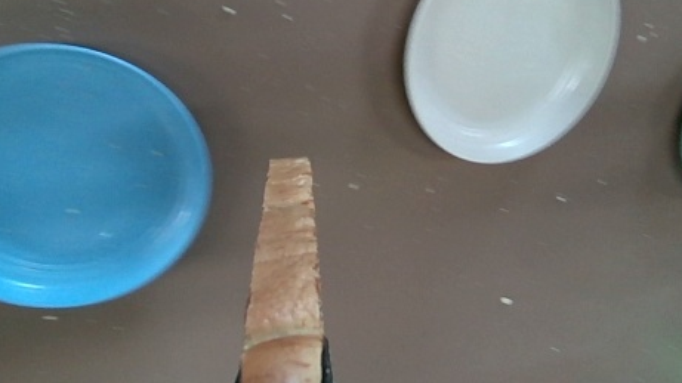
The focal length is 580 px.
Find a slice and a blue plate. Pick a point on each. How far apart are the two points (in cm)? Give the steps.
Slice: pixel (281, 361), depth: about 12.3 cm
Blue plate: pixel (48, 169), depth: about 40.0 cm
Offset in the image plane: about 18.7 cm
Depth offset = 40.0 - 12.3 = 27.7 cm
Straight-line distance = sqrt(offset in the image plane^2 + depth offset^2) = sqrt(18.7^2 + 27.7^2) = 33.4 cm
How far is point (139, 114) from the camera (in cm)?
39.9
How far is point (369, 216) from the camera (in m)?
0.512
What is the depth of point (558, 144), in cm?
54.9
